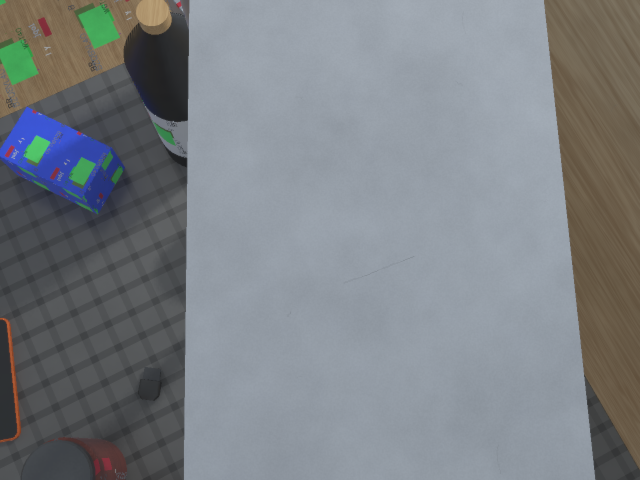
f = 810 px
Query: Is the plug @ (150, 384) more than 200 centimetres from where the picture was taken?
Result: no
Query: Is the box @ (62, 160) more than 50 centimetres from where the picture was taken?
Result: yes
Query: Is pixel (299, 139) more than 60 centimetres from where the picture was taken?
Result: no
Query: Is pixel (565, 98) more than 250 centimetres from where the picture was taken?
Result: no
